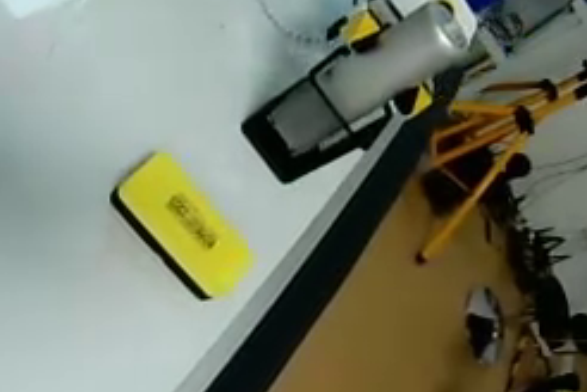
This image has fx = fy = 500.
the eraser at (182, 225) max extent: 5 inches
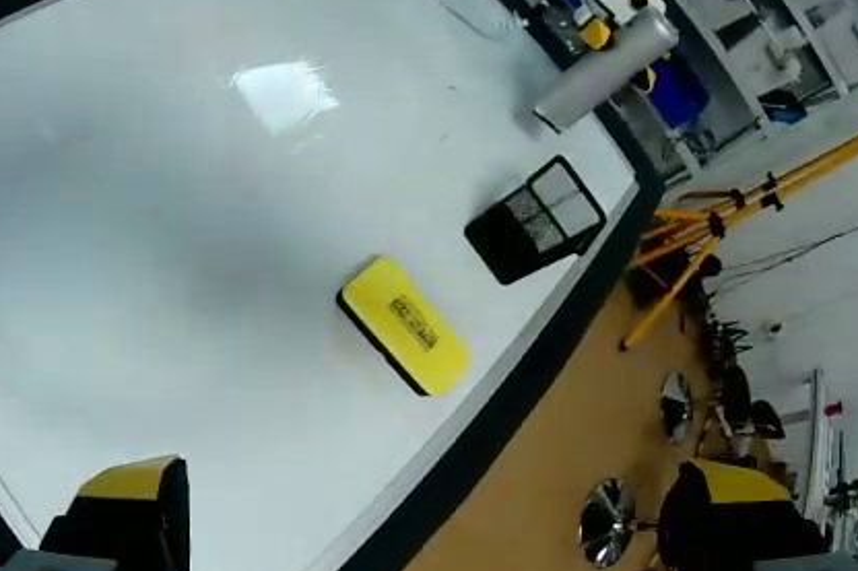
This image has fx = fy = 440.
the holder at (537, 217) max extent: 5 inches
